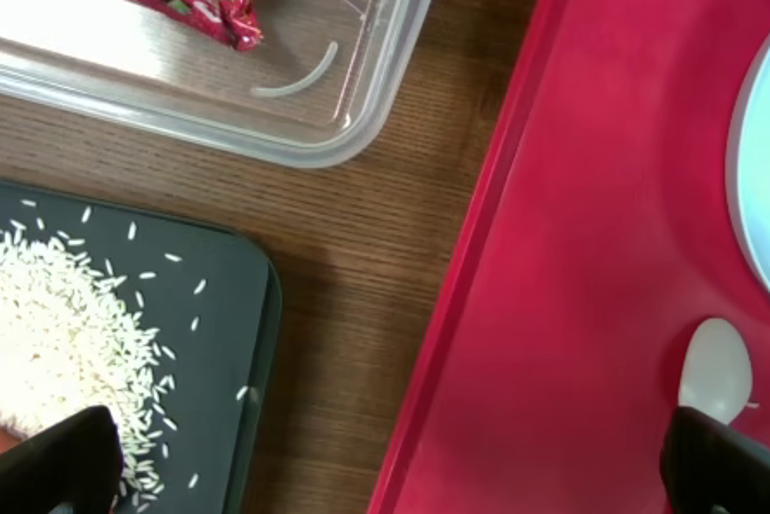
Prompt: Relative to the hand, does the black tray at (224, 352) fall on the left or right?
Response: left

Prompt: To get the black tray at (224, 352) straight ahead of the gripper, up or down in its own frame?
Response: down

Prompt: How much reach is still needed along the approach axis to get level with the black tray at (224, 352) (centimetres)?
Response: 11.9

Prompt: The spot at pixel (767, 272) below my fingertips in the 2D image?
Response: no

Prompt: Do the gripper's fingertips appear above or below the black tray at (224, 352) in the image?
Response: below

